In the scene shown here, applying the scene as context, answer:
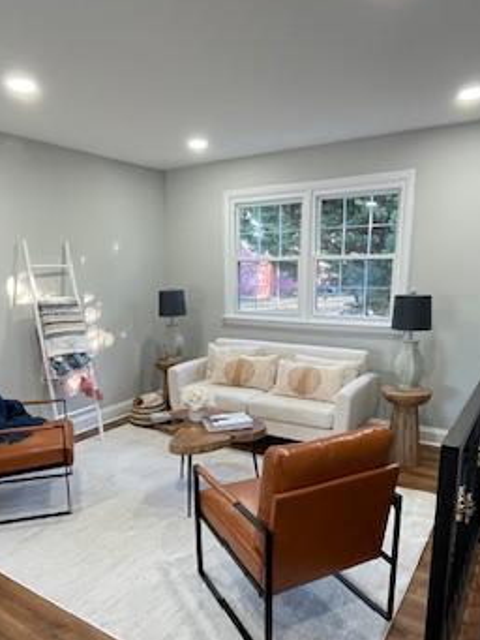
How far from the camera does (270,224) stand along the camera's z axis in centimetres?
529

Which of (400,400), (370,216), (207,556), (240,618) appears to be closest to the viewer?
(240,618)

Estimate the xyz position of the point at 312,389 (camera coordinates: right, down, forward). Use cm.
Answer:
(64, 65, 431)

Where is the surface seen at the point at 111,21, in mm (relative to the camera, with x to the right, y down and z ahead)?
(-612, -1384, 2421)

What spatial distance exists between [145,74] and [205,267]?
278cm

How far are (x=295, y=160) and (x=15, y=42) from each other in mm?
2967

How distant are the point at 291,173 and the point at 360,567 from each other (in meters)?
3.75

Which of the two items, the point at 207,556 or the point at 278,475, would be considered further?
the point at 207,556

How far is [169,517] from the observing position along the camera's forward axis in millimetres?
3101

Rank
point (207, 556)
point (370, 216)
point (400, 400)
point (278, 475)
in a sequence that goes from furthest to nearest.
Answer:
point (370, 216) → point (400, 400) → point (207, 556) → point (278, 475)

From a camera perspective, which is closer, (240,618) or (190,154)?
(240,618)

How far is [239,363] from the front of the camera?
4.73m

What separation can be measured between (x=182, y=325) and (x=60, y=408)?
1800mm

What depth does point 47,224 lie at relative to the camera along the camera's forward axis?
4.58m

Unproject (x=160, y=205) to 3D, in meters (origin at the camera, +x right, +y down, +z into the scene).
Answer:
(-0.97, -1.32, 5.92)

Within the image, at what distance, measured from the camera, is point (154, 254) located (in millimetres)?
5835

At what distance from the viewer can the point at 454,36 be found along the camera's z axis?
2.63 metres

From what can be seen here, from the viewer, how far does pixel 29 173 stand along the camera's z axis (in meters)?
4.41

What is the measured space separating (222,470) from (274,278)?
7.42 feet

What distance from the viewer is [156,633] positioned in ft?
6.73

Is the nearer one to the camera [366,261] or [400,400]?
[400,400]

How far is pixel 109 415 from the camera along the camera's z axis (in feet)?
17.2

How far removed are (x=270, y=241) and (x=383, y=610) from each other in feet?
12.6
